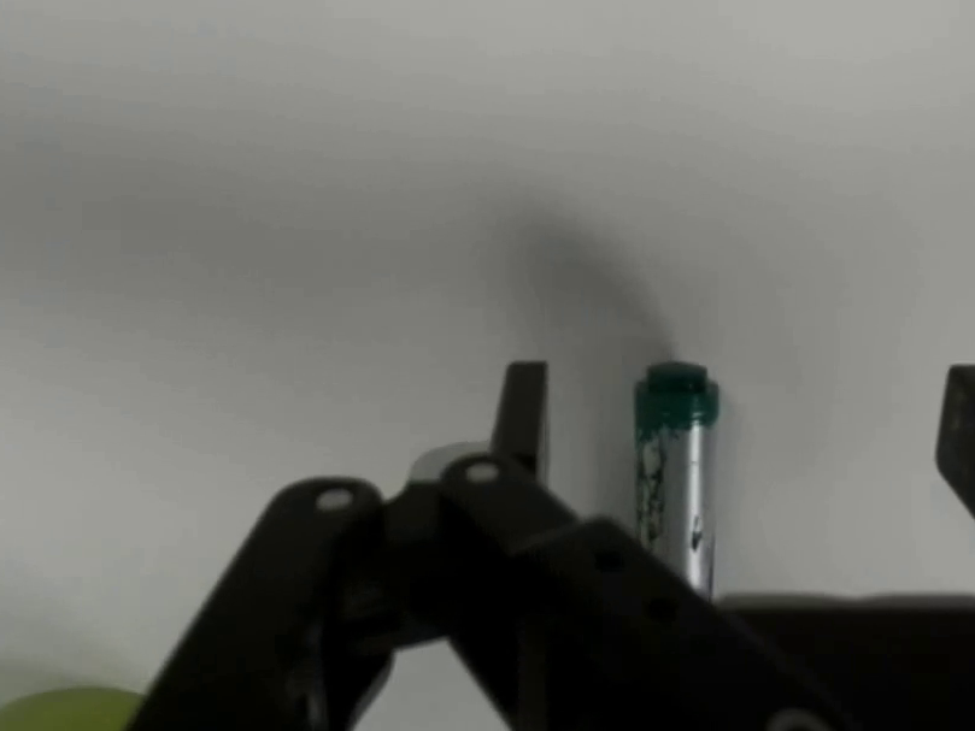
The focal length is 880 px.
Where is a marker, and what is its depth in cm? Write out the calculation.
Location: (676, 391)
Edges: (636, 479), (711, 479)
Size in the image = 711 - 636 = 75 px
Actual size ≈ 1.7 cm
Depth = focal length × actual size / size in the image = 880 × 1.7 / 75 = 19.9 cm
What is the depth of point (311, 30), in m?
0.196
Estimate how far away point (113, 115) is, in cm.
19.7
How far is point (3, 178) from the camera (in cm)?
19.7
